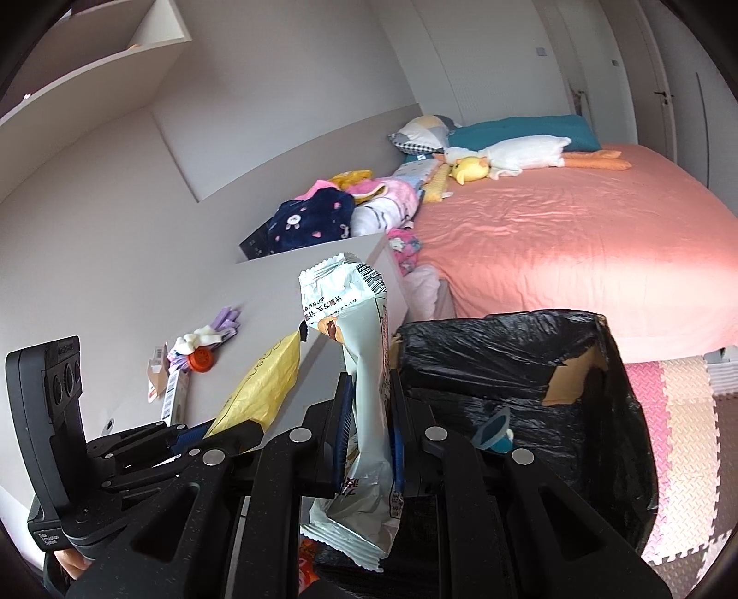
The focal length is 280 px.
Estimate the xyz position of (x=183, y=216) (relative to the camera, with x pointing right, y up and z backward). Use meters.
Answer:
(-0.490, 0.247, -0.598)

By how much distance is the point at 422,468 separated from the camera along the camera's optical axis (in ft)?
0.222

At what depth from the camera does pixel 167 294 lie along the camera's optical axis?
0.574 meters

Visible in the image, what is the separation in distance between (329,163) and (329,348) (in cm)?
103.1

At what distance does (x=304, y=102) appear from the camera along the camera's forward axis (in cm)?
95.4

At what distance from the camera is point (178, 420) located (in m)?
0.300

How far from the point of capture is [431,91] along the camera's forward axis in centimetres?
208.5

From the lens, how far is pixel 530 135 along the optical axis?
1233 millimetres

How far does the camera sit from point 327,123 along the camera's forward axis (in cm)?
109.9

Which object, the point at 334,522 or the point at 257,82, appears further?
the point at 257,82

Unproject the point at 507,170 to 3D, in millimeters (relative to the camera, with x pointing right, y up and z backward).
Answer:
(712, 726, -1215)

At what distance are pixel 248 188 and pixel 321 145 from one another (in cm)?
47.9

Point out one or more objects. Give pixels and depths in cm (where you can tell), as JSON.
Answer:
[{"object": "pale mint-white foil snack wrapper", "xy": [365, 350]}, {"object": "black plastic bag", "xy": [531, 369], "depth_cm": 37.6}]

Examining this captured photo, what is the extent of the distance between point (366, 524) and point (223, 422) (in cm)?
11.6

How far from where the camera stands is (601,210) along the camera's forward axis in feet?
2.403

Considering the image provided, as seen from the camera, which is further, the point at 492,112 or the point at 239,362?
the point at 492,112

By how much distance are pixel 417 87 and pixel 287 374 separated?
2.970 meters

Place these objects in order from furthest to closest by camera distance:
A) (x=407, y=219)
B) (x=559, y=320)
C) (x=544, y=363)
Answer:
(x=407, y=219) → (x=544, y=363) → (x=559, y=320)
